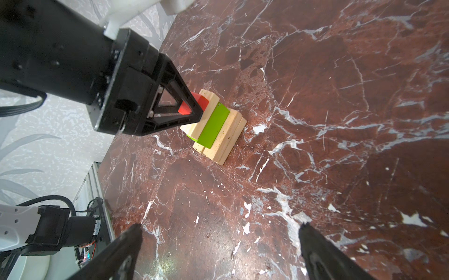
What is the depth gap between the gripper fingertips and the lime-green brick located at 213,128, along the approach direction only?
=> Around 14.3 centimeters
